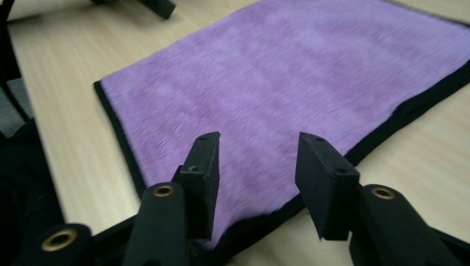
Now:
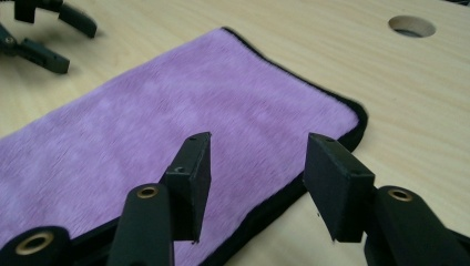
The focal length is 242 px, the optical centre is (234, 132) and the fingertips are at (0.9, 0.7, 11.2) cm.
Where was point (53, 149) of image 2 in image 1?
[198, 61]
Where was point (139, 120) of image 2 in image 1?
[268, 42]
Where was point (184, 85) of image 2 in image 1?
[305, 16]
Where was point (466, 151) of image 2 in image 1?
out of view
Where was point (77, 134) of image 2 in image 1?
[215, 51]
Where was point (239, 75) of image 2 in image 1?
[357, 9]
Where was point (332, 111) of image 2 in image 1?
[461, 34]
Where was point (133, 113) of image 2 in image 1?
[261, 37]
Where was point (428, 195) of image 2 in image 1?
out of view
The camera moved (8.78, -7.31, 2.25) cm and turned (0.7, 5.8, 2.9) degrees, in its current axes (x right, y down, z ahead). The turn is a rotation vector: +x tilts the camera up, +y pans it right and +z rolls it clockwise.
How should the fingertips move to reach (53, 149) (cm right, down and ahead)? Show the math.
Same point in image 1: (198, 61)
Lens distortion: small
Corrected for the turn = (198, 61) rotated by (-0.7, -5.8, -2.9) degrees = (169, 65)
Parallax in x = 169 - 53 = 116 px
Pixels from centre = 169 - 234 = -65 px
Depth = (focal length * move right - pixels from centre * move ahead) / parallax = (242 * 8.78 - (-65) * 2.25) / 116 = (2124.76 - (-146.25)) / 116 = 2271.01 / 116 = 19.6 cm
Right of the camera ≈ -14.8 cm
Down from the camera ≈ 1.3 cm
From the fingertips = (right, down, depth) - fingertips = (-14.8, 1.3, 19.6) - (0.9, 0.7, 11.2) = (-15.7, 0.6, 8.4) cm
Would closing now pinch that exact spot? no
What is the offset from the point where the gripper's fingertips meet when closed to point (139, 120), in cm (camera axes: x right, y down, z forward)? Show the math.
Same point in image 1: (268, 42)
Lens distortion: small
Corrected for the turn = (268, 42) rotated by (-0.7, -5.8, -2.9) degrees = (239, 45)
Parallax in x = 239 - 139 = 100 px
Pixels from centre = 239 - 234 = 5 px
Depth = (focal length * move right - pixels from centre * move ahead) / parallax = (242 * 8.78 - 5 * 2.25) / 100 = (2124.76 - 11.25) / 100 = 2113.51 / 100 = 21.1 cm
Right of the camera = (x - centre x) * depth / focal length = (139 - 234) * 21.1 / 242 = -8.3 cm
Down from the camera = (y - centre y) * depth / focal length = (120 - 132) * 21.1 / 242 = -1.0 cm
From the fingertips = (right, down, depth) - fingertips = (-8.3, -1.0, 21.1) - (0.9, 0.7, 11.2) = (-9.2, -1.7, 9.9) cm
Would closing now pinch that exact spot? no
